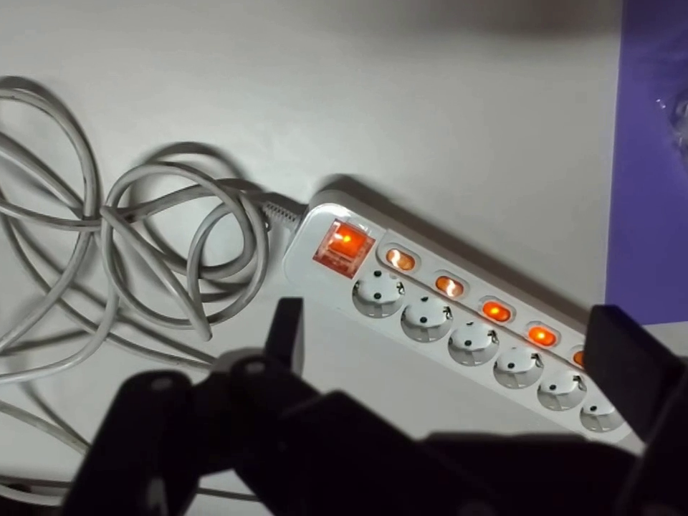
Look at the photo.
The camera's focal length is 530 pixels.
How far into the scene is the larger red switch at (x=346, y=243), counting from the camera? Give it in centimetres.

Roughly 37.7 centimetres

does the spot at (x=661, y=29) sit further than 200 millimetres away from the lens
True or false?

True

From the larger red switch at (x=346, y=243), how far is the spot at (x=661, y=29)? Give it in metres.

Roughly 0.253 metres

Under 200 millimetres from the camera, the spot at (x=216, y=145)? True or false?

False

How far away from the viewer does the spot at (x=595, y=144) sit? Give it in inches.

Roughly 15.0 inches

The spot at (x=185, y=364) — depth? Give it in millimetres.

Roughly 455 millimetres

